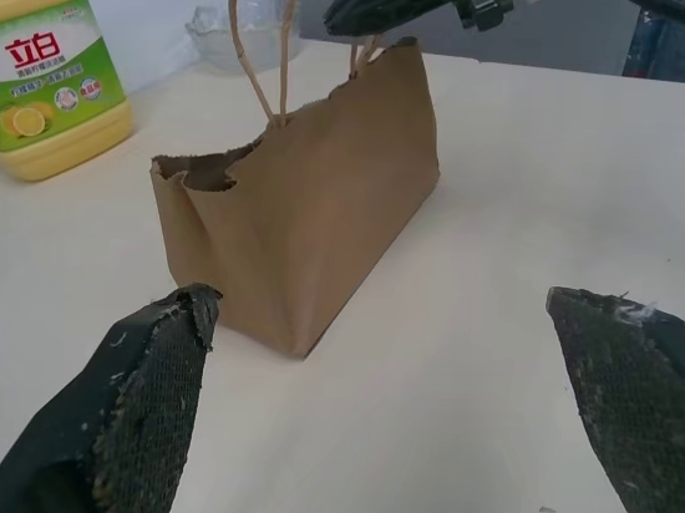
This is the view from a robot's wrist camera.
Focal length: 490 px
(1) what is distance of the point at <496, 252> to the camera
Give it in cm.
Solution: 33.8
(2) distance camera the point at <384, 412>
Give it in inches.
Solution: 10.0
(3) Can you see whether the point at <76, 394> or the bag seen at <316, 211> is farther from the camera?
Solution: bag seen at <316, 211>
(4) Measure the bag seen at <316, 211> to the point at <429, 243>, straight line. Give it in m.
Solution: 0.107
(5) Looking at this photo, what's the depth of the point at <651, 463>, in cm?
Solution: 6.9
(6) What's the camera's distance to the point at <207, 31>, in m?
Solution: 0.631
